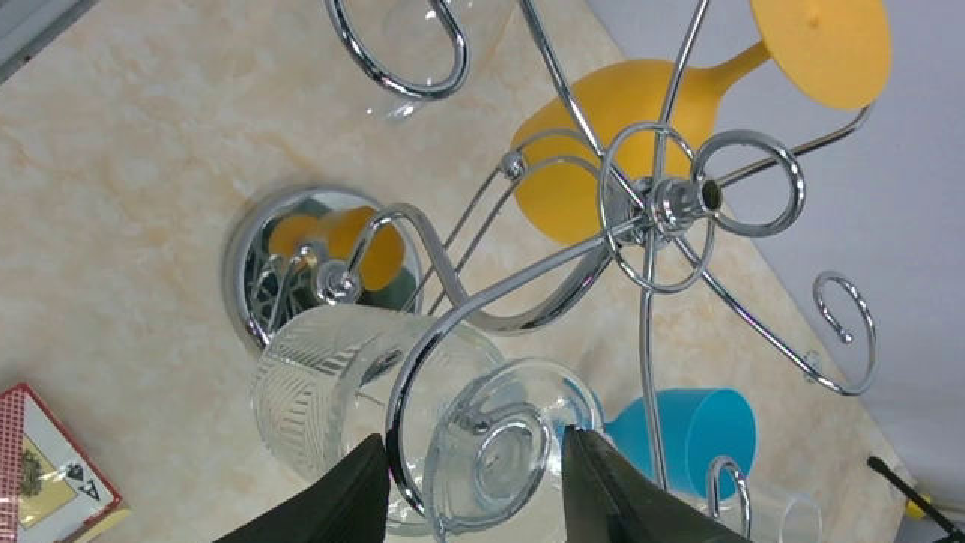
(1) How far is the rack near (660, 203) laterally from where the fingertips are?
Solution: 56 mm to the right
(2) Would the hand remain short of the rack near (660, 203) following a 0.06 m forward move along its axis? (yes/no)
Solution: Yes
